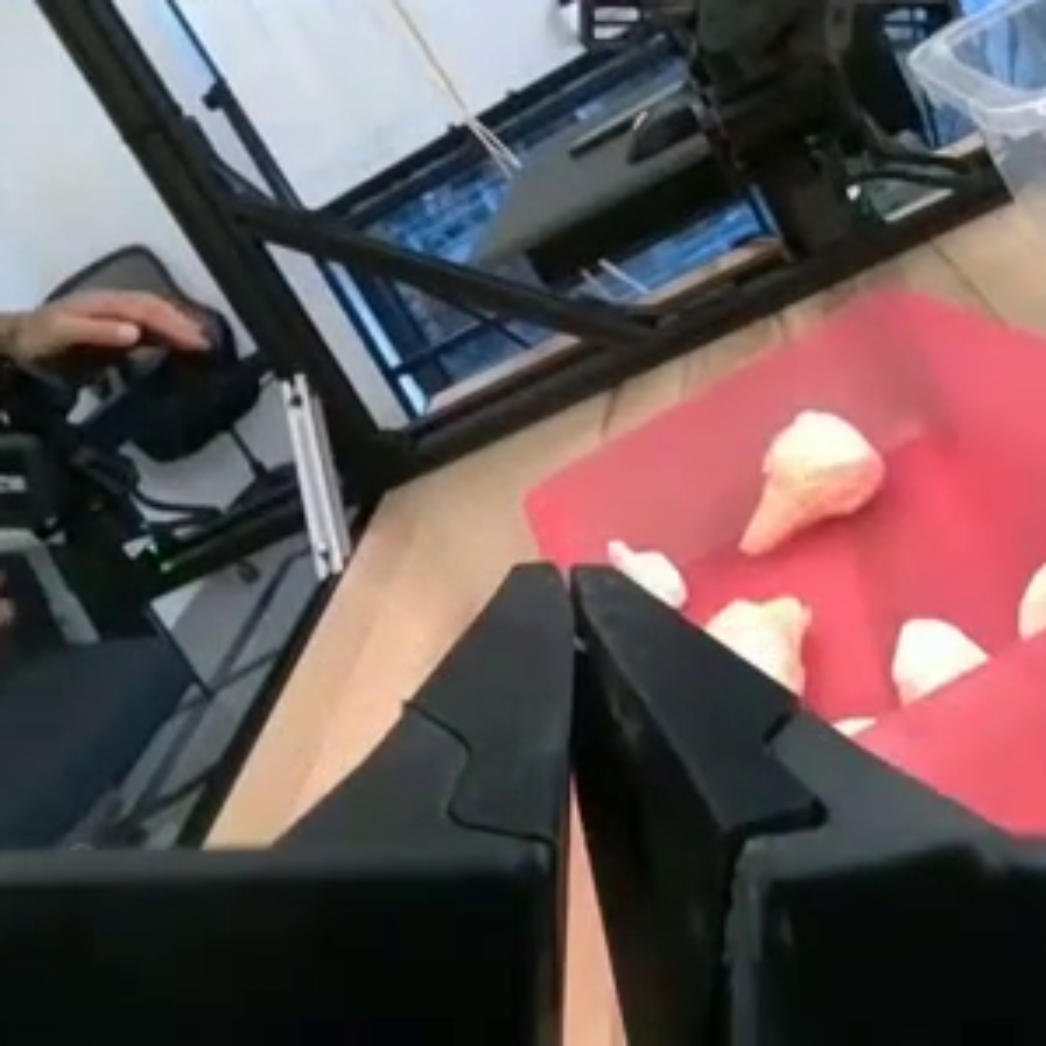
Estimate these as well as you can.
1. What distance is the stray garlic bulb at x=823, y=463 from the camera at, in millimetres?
It's 462mm away.
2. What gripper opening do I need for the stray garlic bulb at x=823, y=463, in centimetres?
Close to 3.4cm.
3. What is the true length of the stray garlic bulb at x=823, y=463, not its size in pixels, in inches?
2.7in, roughly.
